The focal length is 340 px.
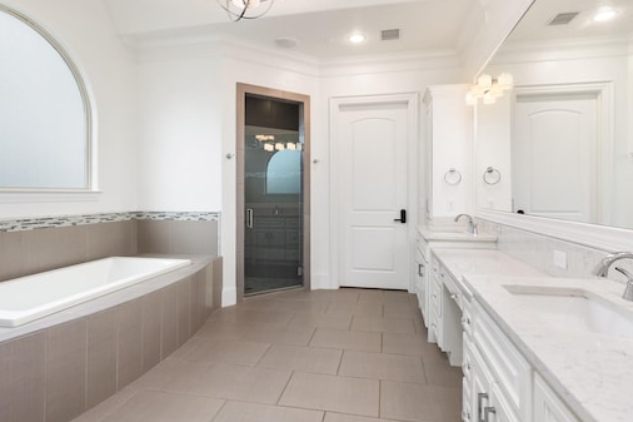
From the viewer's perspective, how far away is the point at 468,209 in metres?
3.38

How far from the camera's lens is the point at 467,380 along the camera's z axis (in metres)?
1.61

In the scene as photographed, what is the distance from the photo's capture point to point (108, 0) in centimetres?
324

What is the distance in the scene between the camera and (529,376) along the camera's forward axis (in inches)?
34.4

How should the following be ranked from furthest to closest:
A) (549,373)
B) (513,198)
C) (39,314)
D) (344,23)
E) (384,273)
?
(384,273) → (344,23) → (513,198) → (39,314) → (549,373)

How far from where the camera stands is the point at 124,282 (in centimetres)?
241

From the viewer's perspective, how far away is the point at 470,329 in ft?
4.94

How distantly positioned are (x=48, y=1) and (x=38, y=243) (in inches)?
79.3

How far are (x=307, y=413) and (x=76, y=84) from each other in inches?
135

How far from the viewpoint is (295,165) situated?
419cm

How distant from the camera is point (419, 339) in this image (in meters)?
2.87

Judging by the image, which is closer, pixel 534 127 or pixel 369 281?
pixel 534 127

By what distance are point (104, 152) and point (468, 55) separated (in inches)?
153

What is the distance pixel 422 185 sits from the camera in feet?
13.2

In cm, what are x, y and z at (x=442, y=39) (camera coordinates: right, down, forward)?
(136, -186, 353)

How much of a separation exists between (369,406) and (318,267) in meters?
2.37

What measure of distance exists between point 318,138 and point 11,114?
9.48ft

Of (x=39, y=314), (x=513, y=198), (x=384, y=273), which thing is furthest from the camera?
(x=384, y=273)

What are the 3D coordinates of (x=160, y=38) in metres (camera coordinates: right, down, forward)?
(-1.69, -1.88, 3.55)

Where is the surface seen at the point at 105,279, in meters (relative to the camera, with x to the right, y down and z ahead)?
(-1.99, 0.64, 3.24)

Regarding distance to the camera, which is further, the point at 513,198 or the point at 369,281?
the point at 369,281

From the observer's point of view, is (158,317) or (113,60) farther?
(113,60)

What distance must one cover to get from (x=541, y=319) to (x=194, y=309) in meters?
2.69
